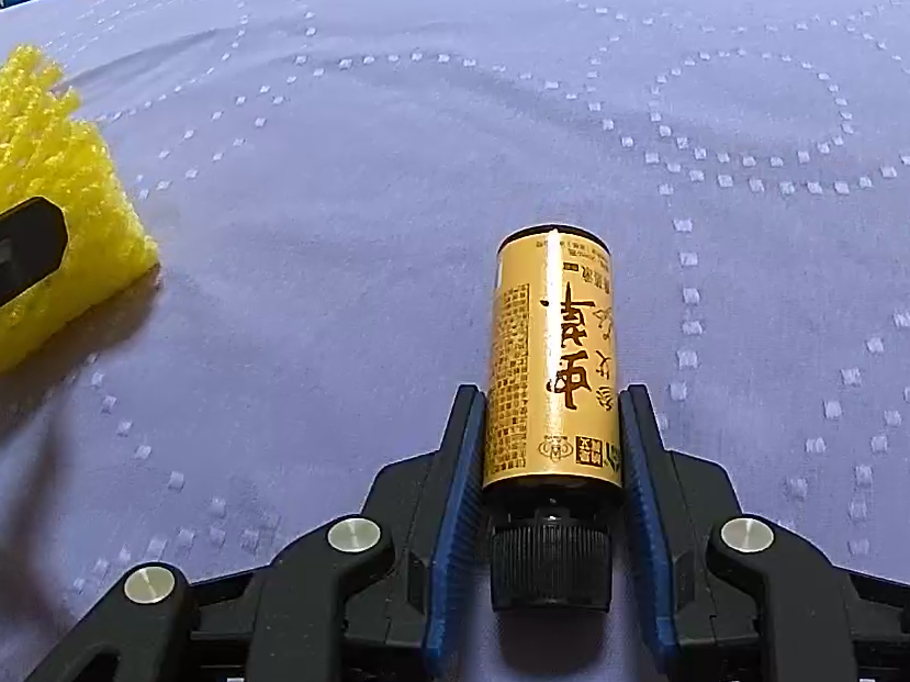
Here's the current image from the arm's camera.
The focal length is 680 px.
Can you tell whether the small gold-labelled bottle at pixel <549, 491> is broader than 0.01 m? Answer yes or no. Yes.
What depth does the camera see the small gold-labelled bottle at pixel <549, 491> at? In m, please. ~0.100 m.
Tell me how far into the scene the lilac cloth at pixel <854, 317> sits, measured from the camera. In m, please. ~0.135 m.
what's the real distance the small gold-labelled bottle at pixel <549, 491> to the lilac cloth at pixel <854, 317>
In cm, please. ~7.8 cm.
